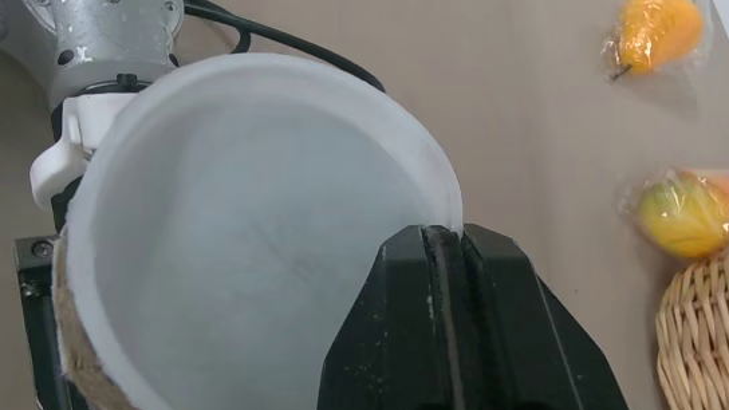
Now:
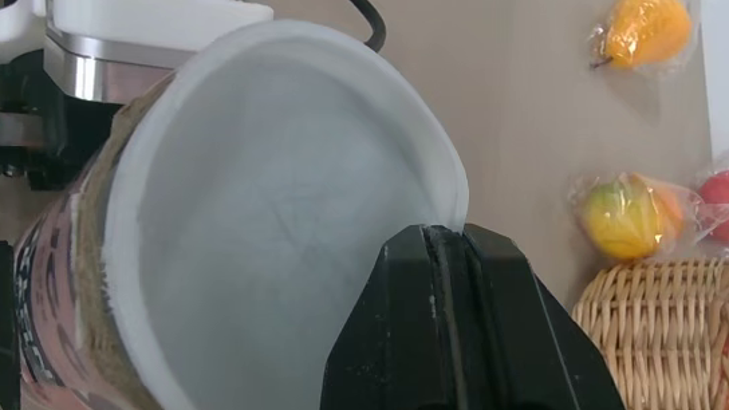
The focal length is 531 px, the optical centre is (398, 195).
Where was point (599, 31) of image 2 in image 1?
[610, 44]
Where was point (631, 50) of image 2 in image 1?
[648, 53]
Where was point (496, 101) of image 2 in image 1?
[520, 132]
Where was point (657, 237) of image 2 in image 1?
[725, 226]
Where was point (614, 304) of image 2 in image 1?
[697, 304]
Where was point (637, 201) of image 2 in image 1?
[691, 194]
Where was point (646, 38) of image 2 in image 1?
[659, 38]
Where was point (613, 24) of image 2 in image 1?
[622, 34]
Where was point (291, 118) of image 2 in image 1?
[281, 160]
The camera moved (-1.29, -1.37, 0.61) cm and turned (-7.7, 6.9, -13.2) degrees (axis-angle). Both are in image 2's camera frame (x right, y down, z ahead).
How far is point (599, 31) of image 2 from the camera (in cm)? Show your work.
In image 1: (610, 44)
Lens distortion: small
Corrected for the turn = (610, 44) rotated by (7.7, -6.9, 13.2) degrees = (583, 19)
Disparity in x = 583 - 599 = -16 px
Pixels from centre = 583 - 398 = 185 px
Depth = (focal length × move right - pixels from centre × move ahead) / disparity = (531 × (-1.29) - 185 × 0.61) / (-16) = (-684.99 - 112.85) / (-16) = -797.84 / (-16) = 49.9 cm
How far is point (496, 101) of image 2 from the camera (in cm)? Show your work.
In image 1: (520, 132)
Lens distortion: small
Corrected for the turn = (520, 132) rotated by (7.7, -6.9, 13.2) degrees = (476, 83)
Disparity in x = 476 - 496 = -20 px
Pixels from centre = 476 - 398 = 78 px
Depth = (focal length × move right - pixels from centre × move ahead) / disparity = (531 × (-1.29) - 78 × 0.61) / (-20) = (-684.99 - 47.58) / (-20) = -732.57 / (-20) = 36.6 cm
